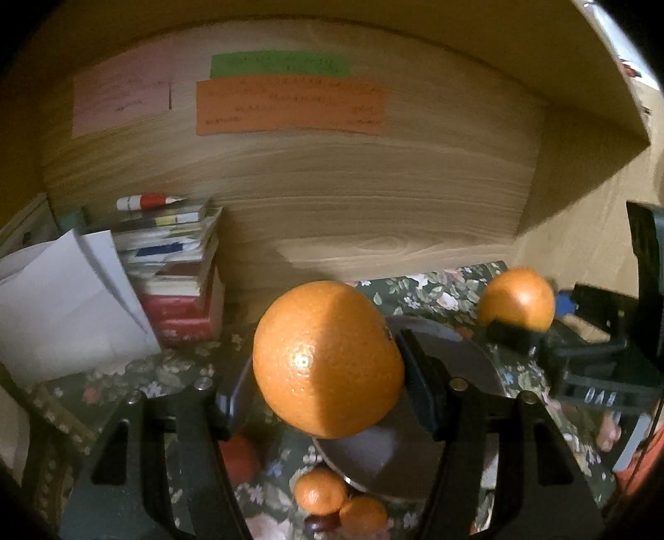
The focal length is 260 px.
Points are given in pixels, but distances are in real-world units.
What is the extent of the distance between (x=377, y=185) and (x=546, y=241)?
32.8 centimetres

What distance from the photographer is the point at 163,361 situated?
183mm

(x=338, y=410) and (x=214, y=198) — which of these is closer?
(x=338, y=410)

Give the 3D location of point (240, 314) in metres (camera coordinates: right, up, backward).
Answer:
(-0.116, -0.058, -0.301)

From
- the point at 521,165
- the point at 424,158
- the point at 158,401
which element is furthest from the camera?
the point at 521,165

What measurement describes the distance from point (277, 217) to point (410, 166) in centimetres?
17.7

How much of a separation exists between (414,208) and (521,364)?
25.6 centimetres

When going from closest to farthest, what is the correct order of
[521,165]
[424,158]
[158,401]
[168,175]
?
[158,401]
[168,175]
[424,158]
[521,165]

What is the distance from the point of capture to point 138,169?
0.691 feet

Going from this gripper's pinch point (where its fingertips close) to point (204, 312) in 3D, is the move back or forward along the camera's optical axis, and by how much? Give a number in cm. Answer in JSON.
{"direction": "forward", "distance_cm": 9.9}

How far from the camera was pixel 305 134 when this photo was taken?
0.25 metres

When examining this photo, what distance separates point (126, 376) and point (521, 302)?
1.033 ft

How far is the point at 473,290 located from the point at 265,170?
35.1 cm

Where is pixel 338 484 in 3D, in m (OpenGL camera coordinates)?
(0.004, -0.147, -0.127)

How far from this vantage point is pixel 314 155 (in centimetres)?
26.2

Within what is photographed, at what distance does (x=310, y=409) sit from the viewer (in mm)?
74

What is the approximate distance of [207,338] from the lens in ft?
0.76

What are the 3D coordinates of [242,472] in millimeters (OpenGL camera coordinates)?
(-63, -142, -128)

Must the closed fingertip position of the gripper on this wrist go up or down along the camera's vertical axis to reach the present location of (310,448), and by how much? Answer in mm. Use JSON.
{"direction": "down", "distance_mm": 112}

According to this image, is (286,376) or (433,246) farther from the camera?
(433,246)

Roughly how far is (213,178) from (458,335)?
32.3 cm

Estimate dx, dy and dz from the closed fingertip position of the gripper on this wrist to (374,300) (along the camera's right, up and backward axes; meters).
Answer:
(0.056, -0.009, -0.211)

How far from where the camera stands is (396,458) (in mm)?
160

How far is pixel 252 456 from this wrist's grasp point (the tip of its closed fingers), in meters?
0.12

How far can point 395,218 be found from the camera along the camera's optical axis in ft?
1.09

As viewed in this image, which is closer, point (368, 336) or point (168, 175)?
point (368, 336)

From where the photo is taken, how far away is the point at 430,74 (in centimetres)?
22.3
